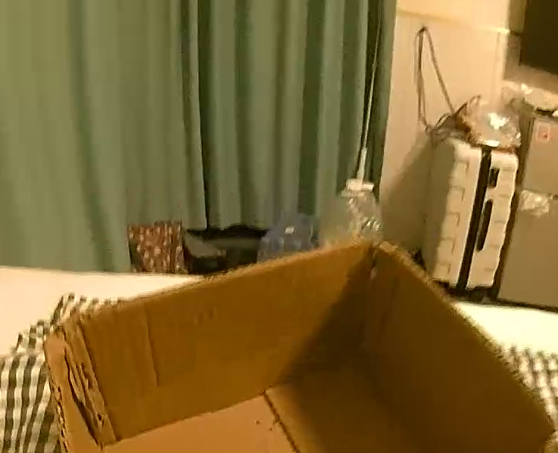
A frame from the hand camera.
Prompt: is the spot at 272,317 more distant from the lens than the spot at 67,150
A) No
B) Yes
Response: A

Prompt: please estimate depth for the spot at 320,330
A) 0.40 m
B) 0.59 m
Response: A

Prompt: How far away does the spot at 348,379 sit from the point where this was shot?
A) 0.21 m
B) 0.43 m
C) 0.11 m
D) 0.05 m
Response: B

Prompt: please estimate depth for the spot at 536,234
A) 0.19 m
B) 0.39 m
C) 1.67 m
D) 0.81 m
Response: C

